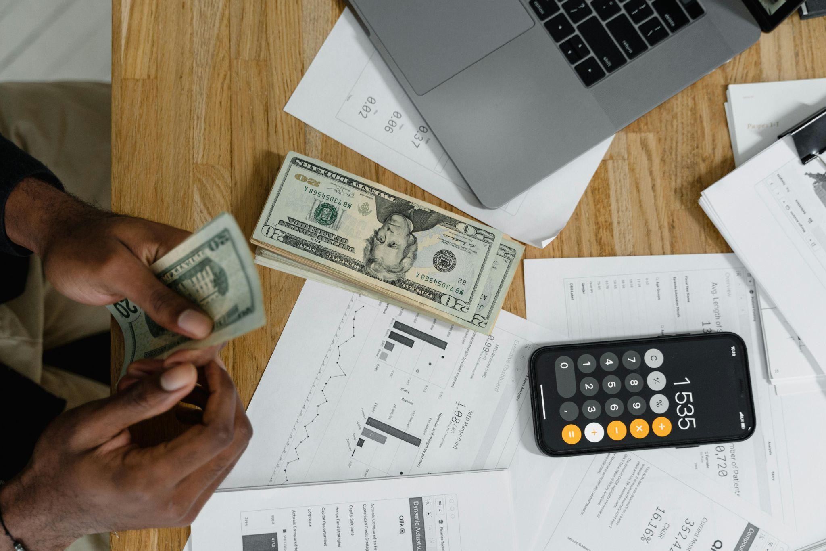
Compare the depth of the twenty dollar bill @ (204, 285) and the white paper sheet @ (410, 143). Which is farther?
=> the white paper sheet
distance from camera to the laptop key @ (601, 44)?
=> 498 mm
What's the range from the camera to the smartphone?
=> 502 mm
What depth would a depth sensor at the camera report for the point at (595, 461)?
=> 504 mm
